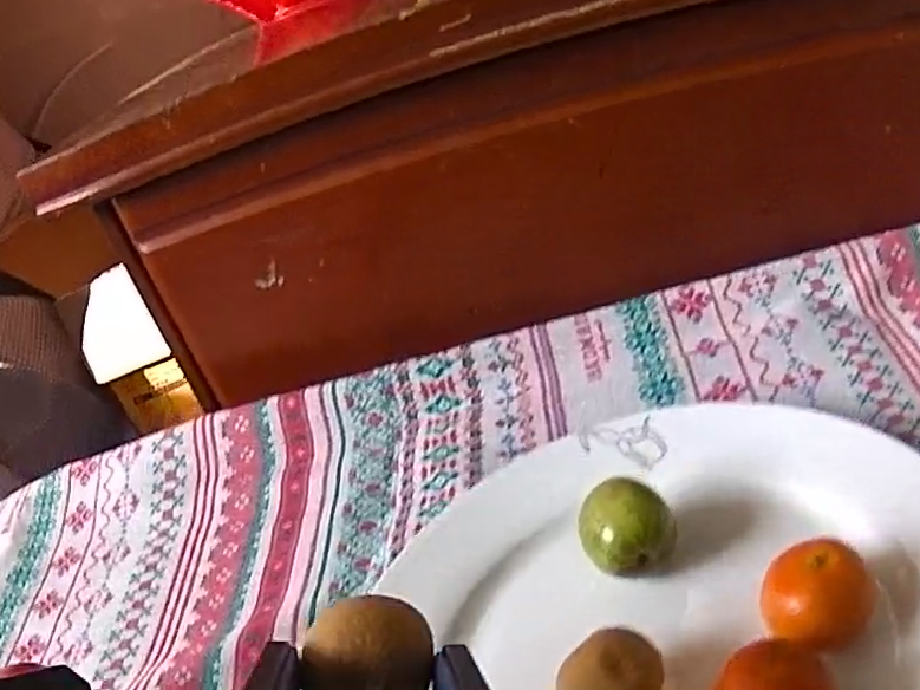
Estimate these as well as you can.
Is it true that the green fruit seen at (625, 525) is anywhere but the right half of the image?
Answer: no
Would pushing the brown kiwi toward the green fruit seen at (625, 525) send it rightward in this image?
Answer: yes
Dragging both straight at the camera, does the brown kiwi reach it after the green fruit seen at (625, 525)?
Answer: no
